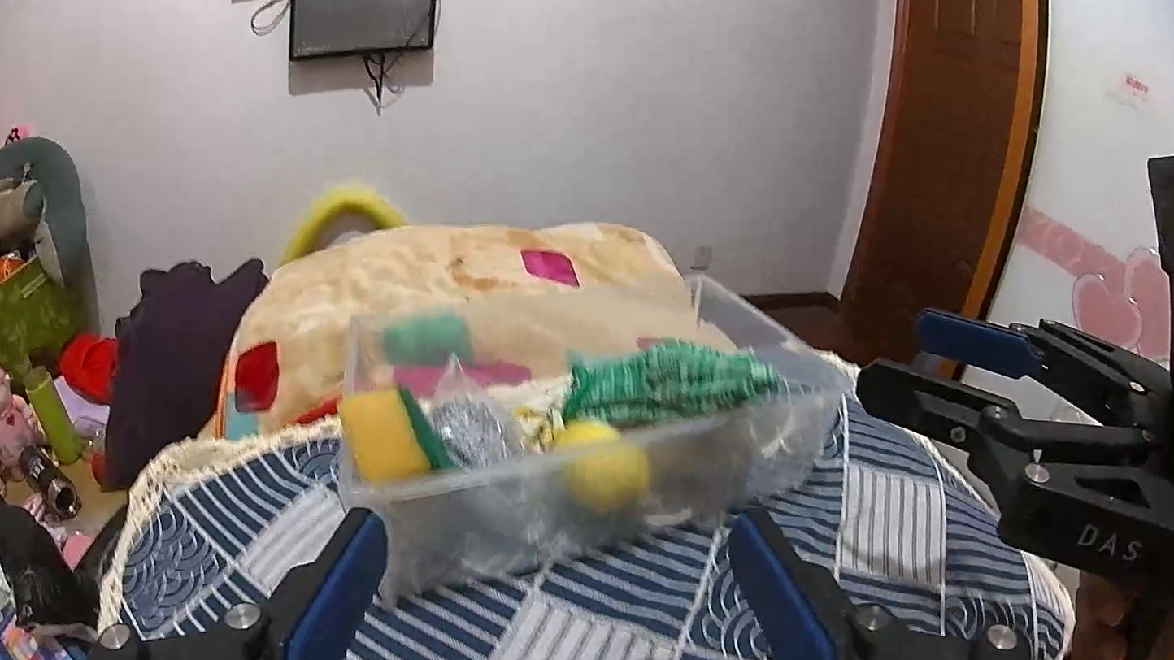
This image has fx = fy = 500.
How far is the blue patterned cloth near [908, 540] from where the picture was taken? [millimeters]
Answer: 231 millimeters
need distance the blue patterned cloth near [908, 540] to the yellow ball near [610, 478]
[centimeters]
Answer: 19.2 centimeters
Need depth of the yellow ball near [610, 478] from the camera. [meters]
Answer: 0.209 meters
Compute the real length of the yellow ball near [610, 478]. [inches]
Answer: 1.9 inches
